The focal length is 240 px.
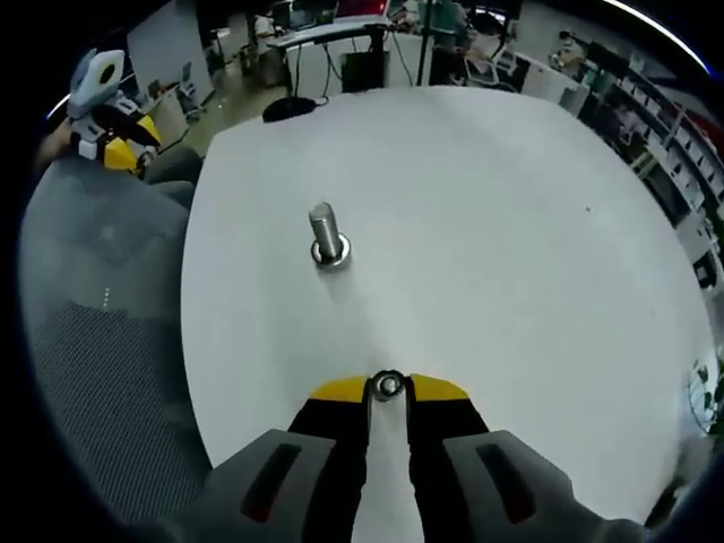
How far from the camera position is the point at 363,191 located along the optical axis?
27.1cm

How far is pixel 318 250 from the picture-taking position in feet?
0.695

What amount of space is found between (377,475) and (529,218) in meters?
0.322

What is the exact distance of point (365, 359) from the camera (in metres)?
0.182

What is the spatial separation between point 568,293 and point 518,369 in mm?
114

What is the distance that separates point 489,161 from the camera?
1.024ft

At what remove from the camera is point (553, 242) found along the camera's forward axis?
0.790 feet

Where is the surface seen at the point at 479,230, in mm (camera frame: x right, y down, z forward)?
(109, -45, 245)

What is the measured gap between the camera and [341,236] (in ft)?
0.716

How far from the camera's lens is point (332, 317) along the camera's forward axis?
199mm

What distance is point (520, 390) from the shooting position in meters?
0.164

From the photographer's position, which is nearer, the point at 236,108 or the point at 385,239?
the point at 385,239

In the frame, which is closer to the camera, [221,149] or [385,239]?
[385,239]

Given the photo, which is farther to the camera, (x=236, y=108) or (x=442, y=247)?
(x=236, y=108)

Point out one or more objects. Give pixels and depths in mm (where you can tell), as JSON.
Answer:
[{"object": "white round-cornered table", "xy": [543, 249], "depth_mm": 235}, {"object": "upright grey metal threaded stud", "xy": [324, 233], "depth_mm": 179}, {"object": "grey mesh chair", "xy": [102, 339]}, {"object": "small round silvery metal washer", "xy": [389, 386], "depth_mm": 115}]

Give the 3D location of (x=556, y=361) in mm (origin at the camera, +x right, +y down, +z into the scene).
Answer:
(172, 88, 174)

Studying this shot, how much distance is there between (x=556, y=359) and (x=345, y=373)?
0.199 m

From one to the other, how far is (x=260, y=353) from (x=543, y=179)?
0.450 metres
